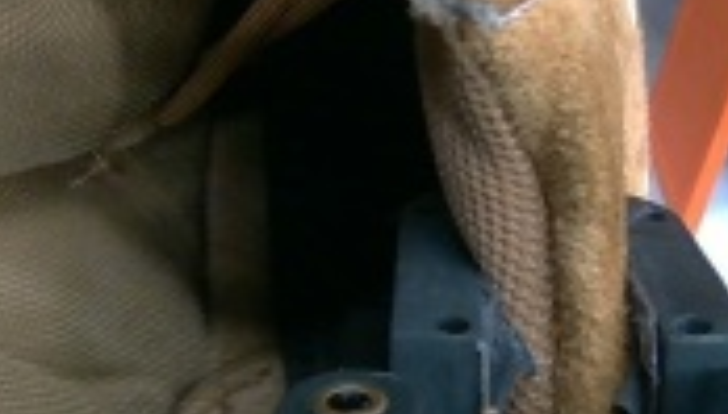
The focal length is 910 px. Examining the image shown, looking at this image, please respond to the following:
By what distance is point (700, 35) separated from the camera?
0.809 feet

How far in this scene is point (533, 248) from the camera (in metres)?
0.085

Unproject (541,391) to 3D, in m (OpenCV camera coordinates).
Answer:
(0.017, 0.017, 0.085)

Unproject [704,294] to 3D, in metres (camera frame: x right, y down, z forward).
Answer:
(0.032, 0.008, 0.083)

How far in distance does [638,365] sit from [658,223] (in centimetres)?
2.3

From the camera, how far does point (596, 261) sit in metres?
0.083

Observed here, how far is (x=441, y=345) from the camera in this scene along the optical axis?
0.078 meters

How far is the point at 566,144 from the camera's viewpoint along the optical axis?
0.081 meters

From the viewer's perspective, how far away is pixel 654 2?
0.298m

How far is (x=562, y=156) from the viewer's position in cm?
8.1

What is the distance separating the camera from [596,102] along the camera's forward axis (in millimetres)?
81

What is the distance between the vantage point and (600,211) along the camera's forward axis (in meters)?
0.083

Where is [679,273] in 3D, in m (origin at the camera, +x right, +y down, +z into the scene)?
(0.031, 0.007, 0.087)
